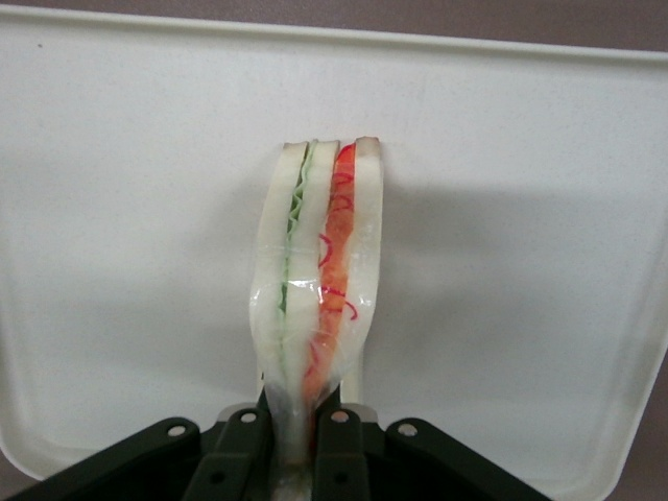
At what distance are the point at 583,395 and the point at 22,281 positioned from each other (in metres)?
0.33

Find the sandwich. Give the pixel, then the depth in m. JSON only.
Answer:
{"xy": [318, 283], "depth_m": 0.141}

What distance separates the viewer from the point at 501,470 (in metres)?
0.09

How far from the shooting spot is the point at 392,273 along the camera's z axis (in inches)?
8.51

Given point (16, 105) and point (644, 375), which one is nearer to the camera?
point (16, 105)

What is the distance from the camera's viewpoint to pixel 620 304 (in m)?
0.22

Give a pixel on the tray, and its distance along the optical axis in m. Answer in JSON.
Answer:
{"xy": [137, 209], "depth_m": 0.209}

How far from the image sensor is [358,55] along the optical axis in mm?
184

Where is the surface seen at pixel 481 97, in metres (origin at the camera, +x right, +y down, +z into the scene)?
(0.068, -0.074, 0.188)

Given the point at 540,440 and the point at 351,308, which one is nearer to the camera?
the point at 351,308

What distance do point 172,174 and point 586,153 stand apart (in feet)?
0.67

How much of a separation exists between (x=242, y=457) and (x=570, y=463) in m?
0.25

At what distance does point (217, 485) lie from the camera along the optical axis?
8.4cm

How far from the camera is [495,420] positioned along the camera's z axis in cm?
24.3

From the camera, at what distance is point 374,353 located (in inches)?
9.11

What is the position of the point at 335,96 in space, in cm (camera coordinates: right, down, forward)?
(-0.1, -7.5, 19.0)

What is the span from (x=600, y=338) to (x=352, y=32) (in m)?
0.21

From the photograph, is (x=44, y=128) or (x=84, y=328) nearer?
(x=44, y=128)

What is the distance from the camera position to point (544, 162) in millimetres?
196
